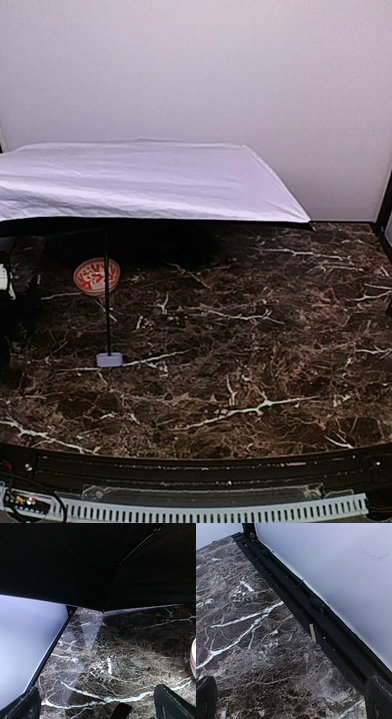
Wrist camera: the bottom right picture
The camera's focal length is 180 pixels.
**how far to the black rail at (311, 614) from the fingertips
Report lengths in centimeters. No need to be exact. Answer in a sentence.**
The gap between the jaw tips and the black rail at (311, 614) is about 17 centimeters.

